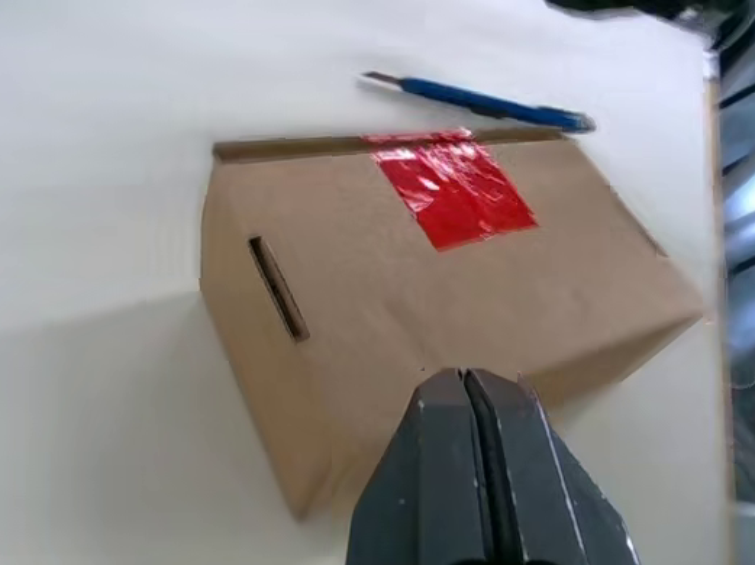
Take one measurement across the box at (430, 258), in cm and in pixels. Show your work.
True span ≈ 14.4 cm
Edge pixels: (225, 345), (607, 185)
Span in pixels = √((607 − 225)² + (345 − 185)²) = 414 px
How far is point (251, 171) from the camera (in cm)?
15.2
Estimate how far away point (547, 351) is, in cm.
15.2
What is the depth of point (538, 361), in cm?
14.9
